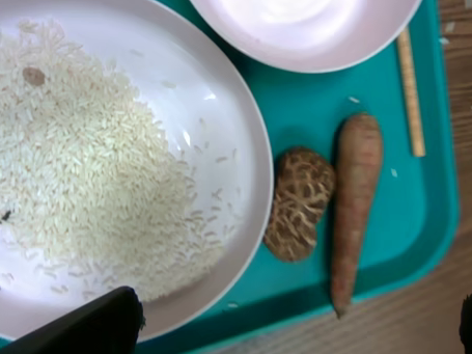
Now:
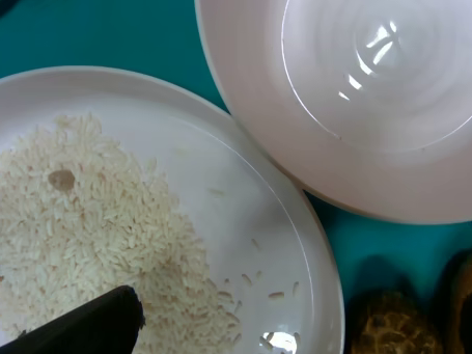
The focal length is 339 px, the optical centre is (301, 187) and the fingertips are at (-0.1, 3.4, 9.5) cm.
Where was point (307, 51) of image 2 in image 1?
out of view
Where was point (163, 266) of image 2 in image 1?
[131, 142]
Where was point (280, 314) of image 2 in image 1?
[225, 174]
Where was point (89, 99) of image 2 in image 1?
[50, 7]
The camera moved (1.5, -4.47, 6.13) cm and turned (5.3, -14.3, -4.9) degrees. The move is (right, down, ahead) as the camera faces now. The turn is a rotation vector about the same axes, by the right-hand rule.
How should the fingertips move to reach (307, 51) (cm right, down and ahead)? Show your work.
Same point in image 1: out of view, so can't triangulate
Depth by eye ≈ 12.6 cm
Right of the camera = (x − centre x) × depth / focal length = (307 − 301) × 12.6 / 339 = 0.2 cm
Down from the camera = (y − centre y) × depth / focal length = (51 − 187) × 12.6 / 339 = -5.1 cm
Offset = (right, down, depth) − fingertips = (0.2, -5.1, 12.6) − (-0.1, 3.4, 9.5) = (0.3, -8.5, 3.1) cm
Between the fingers? no
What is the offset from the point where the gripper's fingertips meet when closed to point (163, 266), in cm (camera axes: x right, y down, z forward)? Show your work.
Same point in image 1: (131, 142)
Lens distortion: small
Without the rotation = (131, 142) rotated by (-5.3, 14.3, 4.9) degrees = (230, 167)
Parallax in y = 167 − 266 = -99 px
Pixels from centre = 167 − 187 = -20 px
Depth = (focal length × move down − pixels from centre × move ahead) / parallax = (339 × (-4.47) − (-20) × 6.13) / (-99) = (-1515.33 − (-122.6)) / (-99) = -1392.73 / (-99) = 14.1 cm
Right of the camera = (x − centre x) × depth / focal length = (163 − 301) × 14.1 / 339 = -5.7 cm
Down from the camera = (y − centre y) × depth / focal length = (266 − 187) × 14.1 / 339 = 3.3 cm
Offset = (right, down, depth) − fingertips = (-5.7, 3.3, 14.1) − (-0.1, 3.4, 9.5) = (-5.6, -0.1, 4.6) cm
Between the fingers? no
